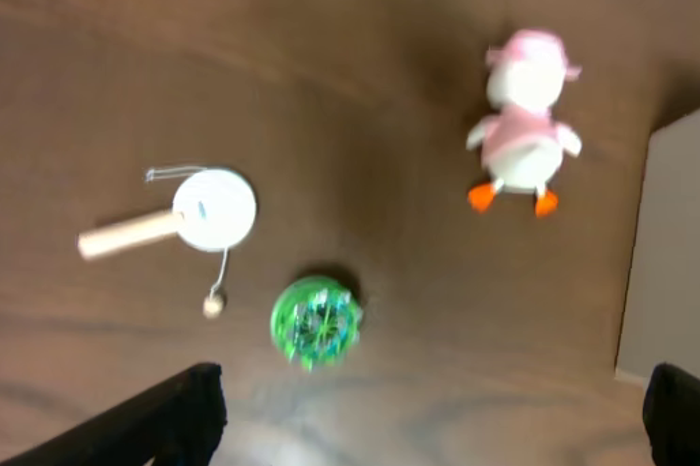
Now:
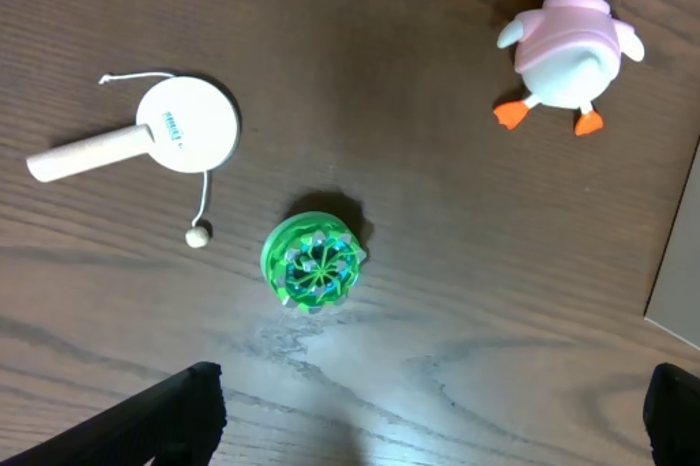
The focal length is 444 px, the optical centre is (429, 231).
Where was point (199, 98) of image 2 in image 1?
[226, 185]
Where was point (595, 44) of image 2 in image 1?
[541, 137]
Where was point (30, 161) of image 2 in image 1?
[81, 236]
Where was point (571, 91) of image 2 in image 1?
[526, 174]
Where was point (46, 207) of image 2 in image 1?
[83, 281]
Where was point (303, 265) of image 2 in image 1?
[309, 320]
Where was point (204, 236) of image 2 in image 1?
[220, 302]
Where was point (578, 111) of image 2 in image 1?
[535, 194]
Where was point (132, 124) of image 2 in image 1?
[169, 208]
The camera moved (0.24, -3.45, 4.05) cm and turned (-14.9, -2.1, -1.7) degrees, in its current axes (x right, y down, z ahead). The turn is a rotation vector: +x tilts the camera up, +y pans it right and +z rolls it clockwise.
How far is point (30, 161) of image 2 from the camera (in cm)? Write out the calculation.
In image 1: (81, 236)
Lens distortion: small
Without the rotation = (81, 236) rotated by (14.9, 2.1, 1.7) degrees = (97, 109)
Disparity in x = 97 - 30 = 67 px
Pixels from centre = 97 - 429 = -332 px
Depth = (focal length * move right - pixels from centre * move ahead) / disparity = (444 * 0.24 - (-332) * 4.05) / 67 = (106.56 - (-1344.6)) / 67 = 1451.16 / 67 = 21.7 cm
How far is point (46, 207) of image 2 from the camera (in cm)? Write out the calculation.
In image 1: (83, 281)
Lens distortion: small
Without the rotation = (83, 281) rotated by (14.9, 2.1, 1.7) degrees = (106, 155)
Disparity in x = 106 - 46 = 60 px
Pixels from centre = 106 - 429 = -323 px
Depth = (focal length * move right - pixels from centre * move ahead) / disparity = (444 * 0.24 - (-323) * 4.05) / 60 = (106.56 - (-1308.15)) / 60 = 1414.71 / 60 = 23.6 cm
